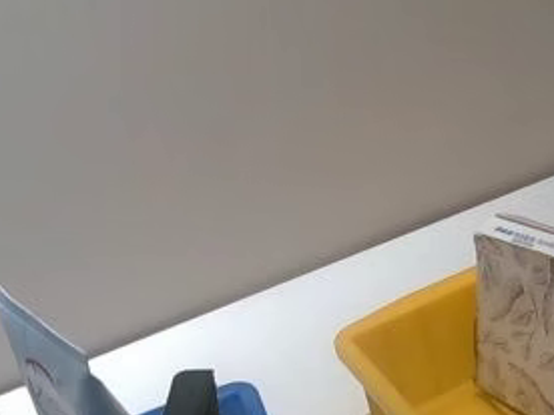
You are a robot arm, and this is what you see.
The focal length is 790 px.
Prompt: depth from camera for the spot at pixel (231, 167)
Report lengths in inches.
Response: 23.4 in

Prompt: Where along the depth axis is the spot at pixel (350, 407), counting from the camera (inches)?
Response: 19.0 in

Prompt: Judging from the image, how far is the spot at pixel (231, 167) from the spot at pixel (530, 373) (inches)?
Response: 11.1 in

